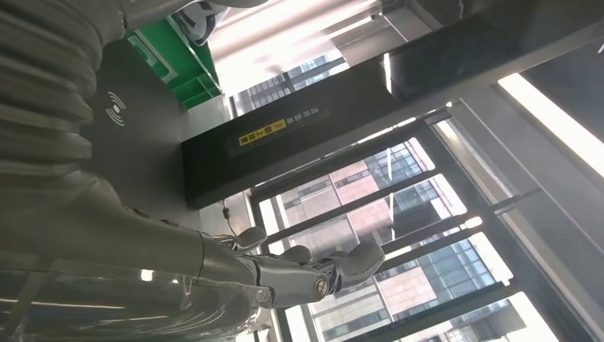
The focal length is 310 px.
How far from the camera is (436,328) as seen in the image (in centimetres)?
255.7

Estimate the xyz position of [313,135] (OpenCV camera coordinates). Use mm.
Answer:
(22, -69, 543)

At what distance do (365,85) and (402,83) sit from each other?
0.066 meters

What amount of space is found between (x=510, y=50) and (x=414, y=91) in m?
0.171

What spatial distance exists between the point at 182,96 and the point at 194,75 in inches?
2.39

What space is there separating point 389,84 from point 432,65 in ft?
0.275

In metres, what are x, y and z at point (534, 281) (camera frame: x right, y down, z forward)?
(1.811, 0.824, 2.354)

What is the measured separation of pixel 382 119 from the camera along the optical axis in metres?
0.530

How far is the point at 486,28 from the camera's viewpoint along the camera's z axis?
1.801 feet

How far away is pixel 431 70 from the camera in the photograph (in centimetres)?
54.7

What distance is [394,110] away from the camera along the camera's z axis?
0.530 m

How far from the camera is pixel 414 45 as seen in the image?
0.584 meters

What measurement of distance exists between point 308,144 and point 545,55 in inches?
16.58

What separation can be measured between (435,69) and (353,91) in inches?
5.87

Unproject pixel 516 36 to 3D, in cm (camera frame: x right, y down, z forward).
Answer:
(37.0, -23.8, 52.2)

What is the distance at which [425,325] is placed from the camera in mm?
2574

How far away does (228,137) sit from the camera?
1.910 ft

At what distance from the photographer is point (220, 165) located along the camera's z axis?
55.4 centimetres
